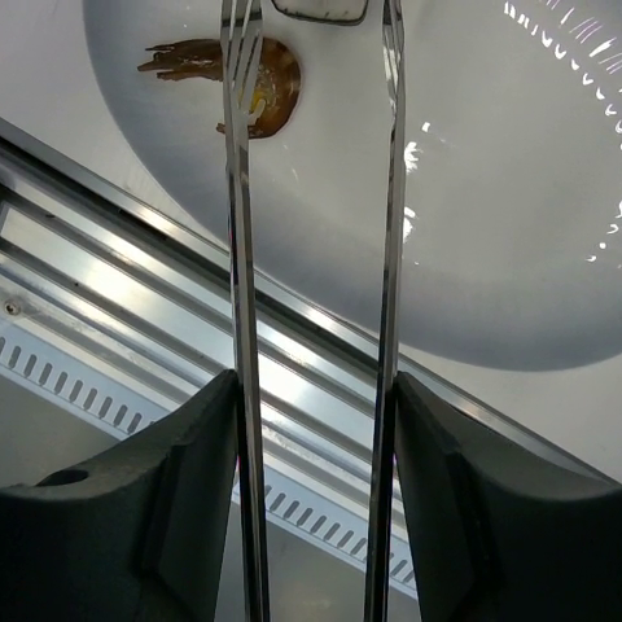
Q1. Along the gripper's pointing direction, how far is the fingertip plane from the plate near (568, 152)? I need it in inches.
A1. The plate near (568, 152) is 5.5 inches ahead.

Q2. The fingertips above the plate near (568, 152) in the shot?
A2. No.

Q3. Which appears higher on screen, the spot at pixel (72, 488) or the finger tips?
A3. The finger tips are higher in the shot.

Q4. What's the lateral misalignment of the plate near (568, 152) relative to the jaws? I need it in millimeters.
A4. My estimate is 124 millimeters to the right.

